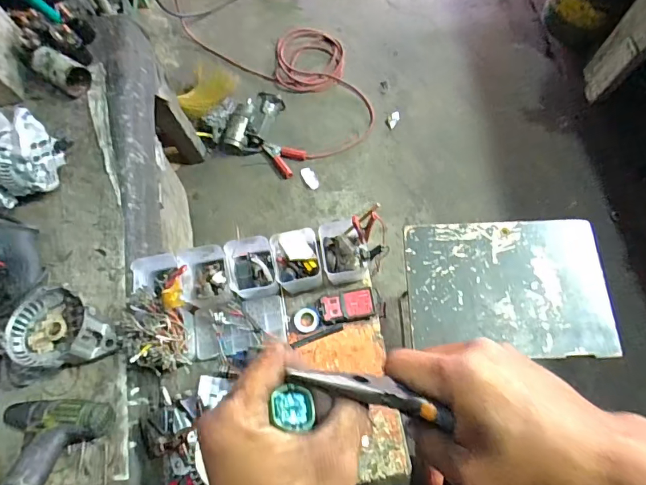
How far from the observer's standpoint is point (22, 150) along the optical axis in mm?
844

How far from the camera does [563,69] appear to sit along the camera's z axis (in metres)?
1.655

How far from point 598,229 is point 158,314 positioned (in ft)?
4.875

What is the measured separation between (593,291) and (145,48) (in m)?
1.188

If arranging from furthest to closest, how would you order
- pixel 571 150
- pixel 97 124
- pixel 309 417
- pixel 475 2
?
pixel 475 2, pixel 571 150, pixel 97 124, pixel 309 417

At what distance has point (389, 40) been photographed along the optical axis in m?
1.819

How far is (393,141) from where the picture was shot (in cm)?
163.5

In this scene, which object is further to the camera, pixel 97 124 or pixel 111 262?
pixel 97 124

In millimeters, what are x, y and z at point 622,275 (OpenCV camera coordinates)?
(1014, 111, 1442)

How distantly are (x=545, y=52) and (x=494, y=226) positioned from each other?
121.2cm

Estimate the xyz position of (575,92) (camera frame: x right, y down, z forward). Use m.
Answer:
(0.935, -0.557, 1.586)

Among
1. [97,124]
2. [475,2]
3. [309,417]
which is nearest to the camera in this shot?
[309,417]

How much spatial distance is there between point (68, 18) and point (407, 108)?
44.63 inches

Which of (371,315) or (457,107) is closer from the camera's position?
(371,315)

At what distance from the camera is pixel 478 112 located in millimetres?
1693

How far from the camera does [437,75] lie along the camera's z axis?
5.655 ft

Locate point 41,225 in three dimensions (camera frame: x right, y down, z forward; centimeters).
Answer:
(-58.0, -3.5, 91.9)

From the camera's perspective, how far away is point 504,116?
1.676 metres

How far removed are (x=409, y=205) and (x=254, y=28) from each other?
3.482ft

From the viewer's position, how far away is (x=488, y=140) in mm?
1678

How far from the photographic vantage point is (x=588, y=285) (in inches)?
33.88

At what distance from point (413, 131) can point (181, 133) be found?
2.763 ft

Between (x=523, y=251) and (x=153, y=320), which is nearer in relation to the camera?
(x=153, y=320)
